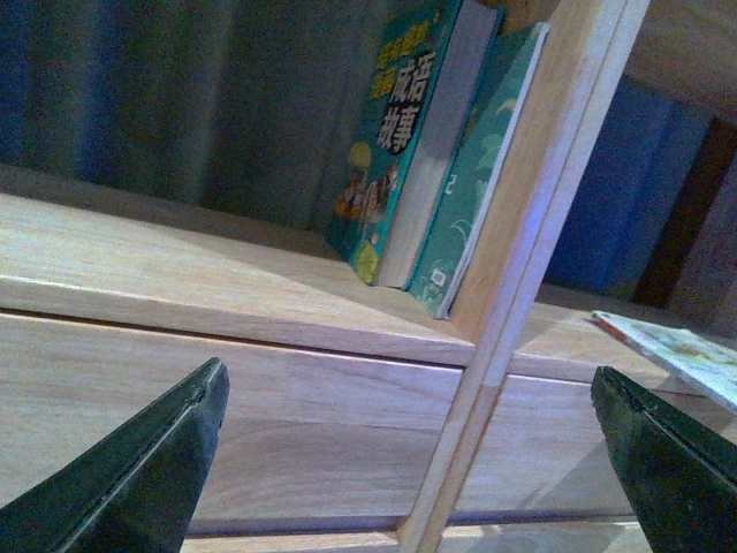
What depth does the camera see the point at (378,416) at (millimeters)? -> It's roughly 322 millimeters from the lens.
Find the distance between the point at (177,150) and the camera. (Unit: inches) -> Around 22.4 inches.
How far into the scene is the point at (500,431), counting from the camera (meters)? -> Looks like 0.368 meters.
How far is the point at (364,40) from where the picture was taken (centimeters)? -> The depth is 56.7 centimeters.
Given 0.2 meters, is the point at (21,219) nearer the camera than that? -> no
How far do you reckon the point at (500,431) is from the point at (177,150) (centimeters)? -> Around 48.9 centimeters, point to point.
